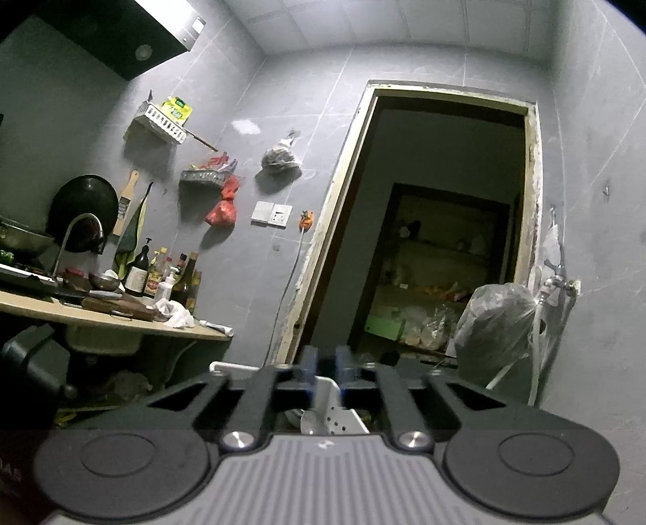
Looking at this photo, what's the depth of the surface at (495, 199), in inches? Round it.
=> 81 inches
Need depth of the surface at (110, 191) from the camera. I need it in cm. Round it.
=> 95 centimeters
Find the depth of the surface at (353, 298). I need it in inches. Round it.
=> 88 inches
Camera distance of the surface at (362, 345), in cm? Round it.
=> 223 centimeters
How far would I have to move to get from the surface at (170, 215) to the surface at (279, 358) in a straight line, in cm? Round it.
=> 90 centimeters
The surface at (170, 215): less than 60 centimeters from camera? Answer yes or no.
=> no
